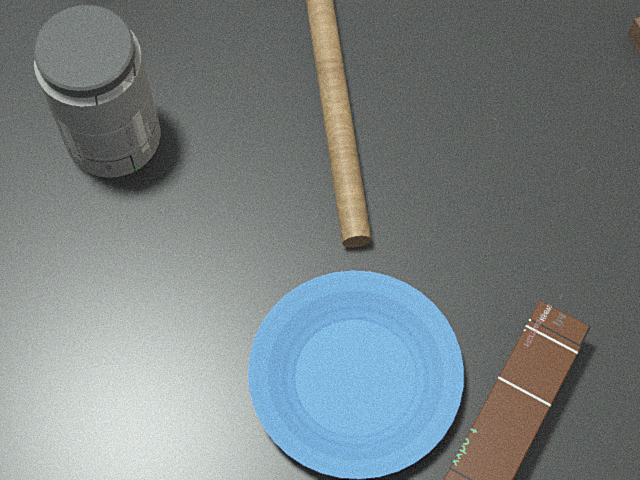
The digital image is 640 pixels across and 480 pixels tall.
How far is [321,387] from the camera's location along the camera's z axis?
38.02 inches

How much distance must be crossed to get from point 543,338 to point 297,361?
0.650 ft

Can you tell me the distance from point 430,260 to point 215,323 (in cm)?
18.8

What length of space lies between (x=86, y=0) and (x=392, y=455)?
509 millimetres

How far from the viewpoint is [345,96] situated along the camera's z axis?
41.30 inches

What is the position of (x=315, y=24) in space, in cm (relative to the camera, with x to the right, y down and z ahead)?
(-0.4, -19.4, 107.6)

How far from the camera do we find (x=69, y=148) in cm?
101.3

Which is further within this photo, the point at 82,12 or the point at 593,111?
the point at 593,111

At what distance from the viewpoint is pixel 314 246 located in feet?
3.338

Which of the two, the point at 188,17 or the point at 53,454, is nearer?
the point at 53,454

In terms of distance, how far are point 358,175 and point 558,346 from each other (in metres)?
0.221

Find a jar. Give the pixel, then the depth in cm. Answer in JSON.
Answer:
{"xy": [97, 90], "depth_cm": 90.8}

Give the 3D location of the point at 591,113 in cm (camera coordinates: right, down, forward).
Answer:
(24.2, -11.3, 106.8)

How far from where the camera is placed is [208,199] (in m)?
1.034

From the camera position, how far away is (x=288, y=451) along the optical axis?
929mm

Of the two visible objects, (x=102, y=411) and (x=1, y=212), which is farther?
(x=1, y=212)

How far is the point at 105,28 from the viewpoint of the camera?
923 millimetres

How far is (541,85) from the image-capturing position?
1.079 meters
